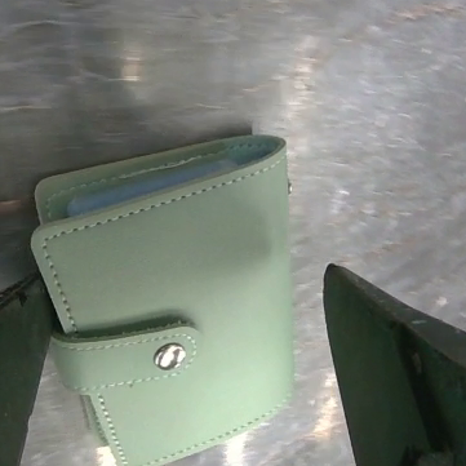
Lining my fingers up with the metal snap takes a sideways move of 0.5 cm left.
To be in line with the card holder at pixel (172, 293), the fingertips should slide 0.4 cm left.
